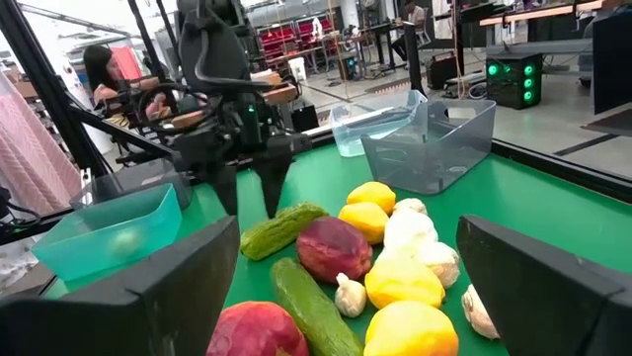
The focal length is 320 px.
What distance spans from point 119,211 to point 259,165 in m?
0.403

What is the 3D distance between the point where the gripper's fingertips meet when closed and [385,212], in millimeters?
306

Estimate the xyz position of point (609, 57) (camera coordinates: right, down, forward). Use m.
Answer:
(2.485, -0.997, 2.707)

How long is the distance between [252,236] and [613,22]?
3.600m

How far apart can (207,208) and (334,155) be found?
29.5cm

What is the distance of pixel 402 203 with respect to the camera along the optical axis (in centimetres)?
38.7

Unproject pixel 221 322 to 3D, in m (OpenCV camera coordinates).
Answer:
(-0.067, 0.105, 0.232)

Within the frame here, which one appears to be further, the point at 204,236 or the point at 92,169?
the point at 92,169

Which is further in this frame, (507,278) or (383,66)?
(383,66)

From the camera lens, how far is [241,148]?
1.238ft

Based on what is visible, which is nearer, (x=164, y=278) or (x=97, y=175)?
(x=164, y=278)

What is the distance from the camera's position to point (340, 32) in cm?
466.7

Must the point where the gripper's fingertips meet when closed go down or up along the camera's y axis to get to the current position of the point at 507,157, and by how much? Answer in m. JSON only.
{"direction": "up", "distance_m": 0.048}

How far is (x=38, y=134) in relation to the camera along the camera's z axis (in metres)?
3.364

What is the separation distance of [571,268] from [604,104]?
3.805 metres

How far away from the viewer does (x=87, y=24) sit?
367.2cm

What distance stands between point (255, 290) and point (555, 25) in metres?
4.494

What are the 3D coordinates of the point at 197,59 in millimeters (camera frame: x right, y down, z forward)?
(-108, -108, 298)

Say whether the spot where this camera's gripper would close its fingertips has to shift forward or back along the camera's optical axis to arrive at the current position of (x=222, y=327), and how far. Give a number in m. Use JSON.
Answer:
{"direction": "forward", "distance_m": 0.117}

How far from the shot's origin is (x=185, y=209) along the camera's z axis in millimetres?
658

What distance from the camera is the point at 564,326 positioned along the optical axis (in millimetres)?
67

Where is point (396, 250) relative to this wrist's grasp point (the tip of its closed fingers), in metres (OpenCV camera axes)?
(0.067, 0.052, 0.197)

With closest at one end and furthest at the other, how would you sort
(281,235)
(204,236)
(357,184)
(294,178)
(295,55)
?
(204,236), (281,235), (357,184), (294,178), (295,55)

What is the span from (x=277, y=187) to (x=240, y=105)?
0.105 metres

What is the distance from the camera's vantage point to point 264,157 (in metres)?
0.365

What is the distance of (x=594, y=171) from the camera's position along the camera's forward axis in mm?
395

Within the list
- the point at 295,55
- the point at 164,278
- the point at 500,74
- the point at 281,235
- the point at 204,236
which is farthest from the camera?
the point at 295,55
